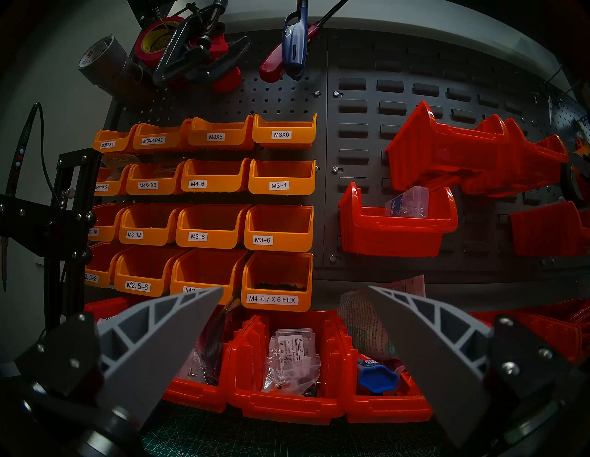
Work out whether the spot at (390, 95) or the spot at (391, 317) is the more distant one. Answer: spot at (390, 95)
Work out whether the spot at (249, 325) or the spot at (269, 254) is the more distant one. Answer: spot at (269, 254)
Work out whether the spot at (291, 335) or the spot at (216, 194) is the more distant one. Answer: spot at (216, 194)
